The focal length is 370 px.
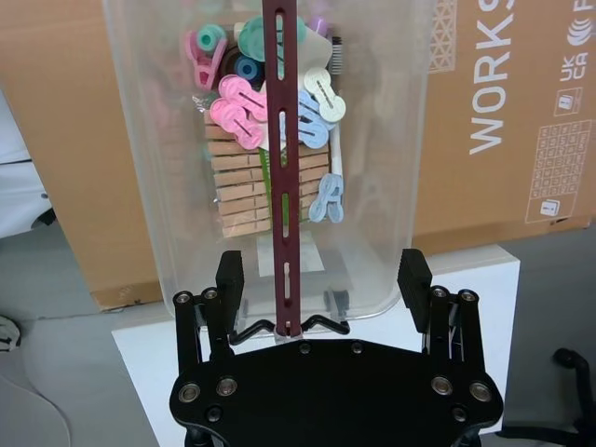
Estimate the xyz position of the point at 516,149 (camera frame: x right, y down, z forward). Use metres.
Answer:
(0.255, -0.086, 0.420)

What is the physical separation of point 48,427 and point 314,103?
141.4 centimetres

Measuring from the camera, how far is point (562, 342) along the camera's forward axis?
1217mm

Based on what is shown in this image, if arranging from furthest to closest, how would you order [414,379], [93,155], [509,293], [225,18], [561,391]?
[561,391] > [509,293] > [93,155] > [225,18] > [414,379]

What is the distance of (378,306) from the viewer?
29.8 centimetres

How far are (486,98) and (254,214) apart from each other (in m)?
0.279

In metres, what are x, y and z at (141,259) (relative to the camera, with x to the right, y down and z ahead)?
(-0.186, 0.042, 0.436)

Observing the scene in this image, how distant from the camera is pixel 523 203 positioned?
45.0cm

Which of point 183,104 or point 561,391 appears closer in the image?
point 183,104

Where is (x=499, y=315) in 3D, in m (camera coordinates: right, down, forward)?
(0.265, 0.119, 0.472)

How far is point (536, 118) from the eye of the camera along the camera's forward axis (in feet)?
1.334

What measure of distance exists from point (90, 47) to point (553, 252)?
1.246 metres

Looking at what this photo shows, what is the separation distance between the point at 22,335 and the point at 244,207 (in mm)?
1053

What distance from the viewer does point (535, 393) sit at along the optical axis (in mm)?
1303

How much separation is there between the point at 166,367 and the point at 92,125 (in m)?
0.299

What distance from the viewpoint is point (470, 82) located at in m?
0.383

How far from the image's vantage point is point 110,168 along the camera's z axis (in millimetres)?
390

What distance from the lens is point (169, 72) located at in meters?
0.348

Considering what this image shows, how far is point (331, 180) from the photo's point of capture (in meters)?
0.380

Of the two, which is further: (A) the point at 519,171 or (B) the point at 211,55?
(A) the point at 519,171

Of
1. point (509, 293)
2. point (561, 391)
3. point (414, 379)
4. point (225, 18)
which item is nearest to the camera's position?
point (414, 379)

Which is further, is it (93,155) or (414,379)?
(93,155)

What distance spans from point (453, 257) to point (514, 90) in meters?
0.204
